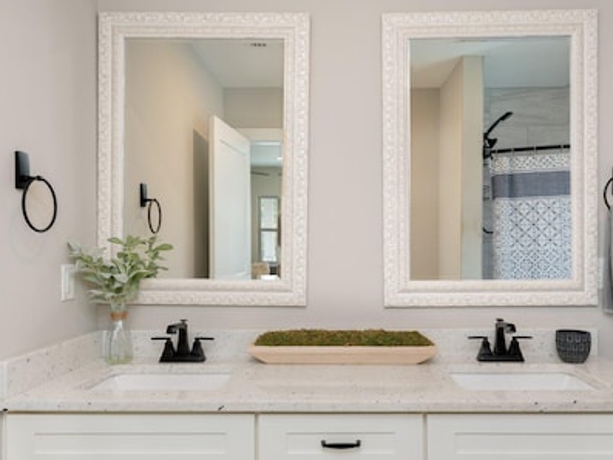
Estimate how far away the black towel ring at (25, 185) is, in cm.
153.3
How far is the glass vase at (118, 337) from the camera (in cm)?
192.4
